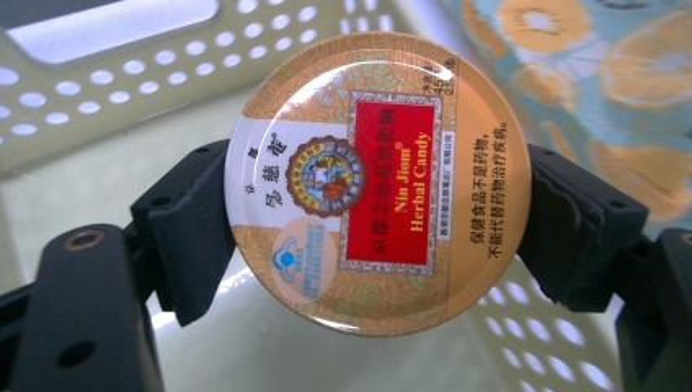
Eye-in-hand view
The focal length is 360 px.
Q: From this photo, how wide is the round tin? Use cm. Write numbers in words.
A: seven centimetres
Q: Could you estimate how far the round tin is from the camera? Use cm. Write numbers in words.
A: eight centimetres
